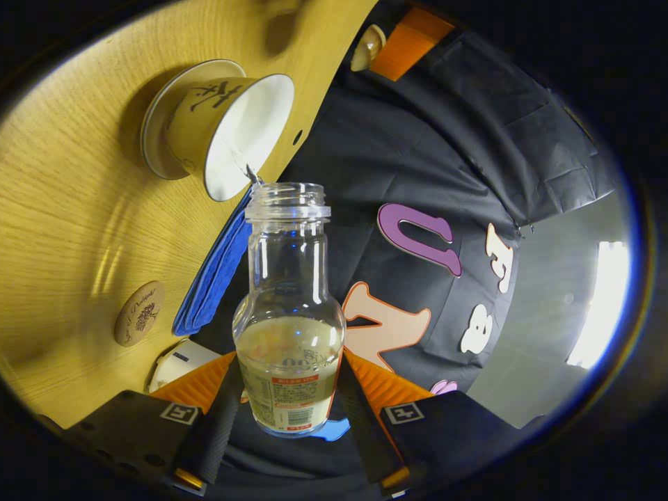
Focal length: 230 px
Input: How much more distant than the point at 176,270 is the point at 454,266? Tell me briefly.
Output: Something like 52.9 centimetres.
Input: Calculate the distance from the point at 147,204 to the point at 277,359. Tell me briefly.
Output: ~16.4 centimetres
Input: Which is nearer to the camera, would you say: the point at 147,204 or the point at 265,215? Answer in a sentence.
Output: The nearer one is the point at 265,215.
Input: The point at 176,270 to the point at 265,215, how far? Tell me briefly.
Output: roughly 24.3 centimetres
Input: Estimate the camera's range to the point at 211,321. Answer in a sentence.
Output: I'd estimate 50.1 centimetres.
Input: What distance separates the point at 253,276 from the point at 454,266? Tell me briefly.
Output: 84.8 centimetres
